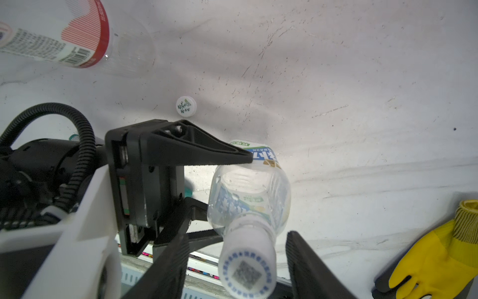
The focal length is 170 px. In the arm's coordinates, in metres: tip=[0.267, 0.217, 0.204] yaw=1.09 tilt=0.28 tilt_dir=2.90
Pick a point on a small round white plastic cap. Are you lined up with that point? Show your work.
Small round white plastic cap: pixel (248, 272)
Going straight down, the gripper lands at: (237, 241)
Error right in the picture ≈ 0.006 m
Error up in the picture ≈ -0.005 m
Picture right, in the arm's axes = (cos(yaw), sin(yaw)) = (cos(1.09), sin(1.09)) = (0.462, 0.887)
Picture up, in the arm's axes = (-sin(yaw), cos(yaw)) = (-0.887, 0.462)
Move = error right × picture right + error up × picture up = 0.006 × (0.462, 0.887) + (-0.005) × (-0.887, 0.462) = (0.007, 0.003) m
New position = tip + move = (0.267, 0.217) + (0.007, 0.003) = (0.274, 0.220) m
Distance to move = √(0.007² + 0.003²) = 0.008 m
Lined up (within 0.02 m)? 0.008 < 0.02, so yes
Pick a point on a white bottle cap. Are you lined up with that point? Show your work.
White bottle cap: pixel (186, 106)
Going straight down, the gripper lands at: (237, 241)
Error right in the picture ≈ -0.091 m
Error up in the picture ≈ 0.073 m
Picture right, in the arm's axes = (cos(yaw), sin(yaw)) = (cos(1.09), sin(1.09)) = (0.462, 0.887)
Picture up, in the arm's axes = (-sin(yaw), cos(yaw)) = (-0.887, 0.462)
Move = error right × picture right + error up × picture up = -0.091 × (0.462, 0.887) + 0.073 × (-0.887, 0.462) = (-0.107, -0.047) m
New position = tip + move = (0.267, 0.217) + (-0.107, -0.047) = (0.160, 0.170) m
Distance to move = √((-0.107)² + (-0.047)²) = 0.117 m
Lined up (within 0.02 m)? 0.117 ≥ 0.02, so no
